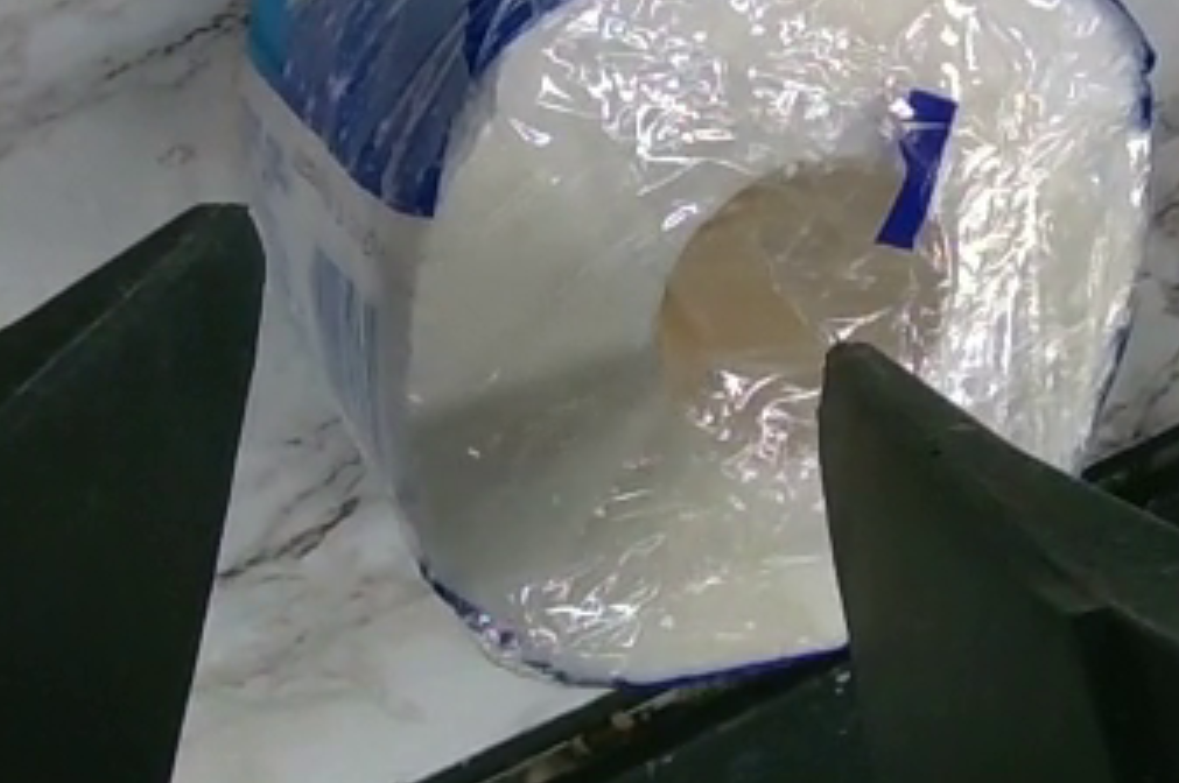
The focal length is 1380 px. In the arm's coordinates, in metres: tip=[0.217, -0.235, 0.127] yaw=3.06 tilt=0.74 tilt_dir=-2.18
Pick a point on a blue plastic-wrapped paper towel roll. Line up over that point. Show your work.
Blue plastic-wrapped paper towel roll: pixel (624, 134)
Spot straight below the gripper: (508, 366)
Gap right in the image ≈ 0.014 m
Gap up in the image ≈ 0.025 m
Image right, in the arm's axes = (cos(yaw), sin(yaw)) = (cos(3.06), sin(3.06)) = (-0.997, 0.082)
Image up, in the arm's axes = (-sin(yaw), cos(yaw)) = (-0.082, -0.997)
Move = gap right × image right + gap up × image up = 0.014 × (-0.997, 0.082) + 0.025 × (-0.082, -0.997) = (-0.016, -0.024) m
Goal = tip + move = (0.217, -0.235) + (-0.016, -0.024) = (0.201, -0.259) m
Distance to move = √((-0.016)² + (-0.024)²) = 0.029 m
Lined up before moving (within 0.02 m)? 0.029 ≥ 0.02, so no
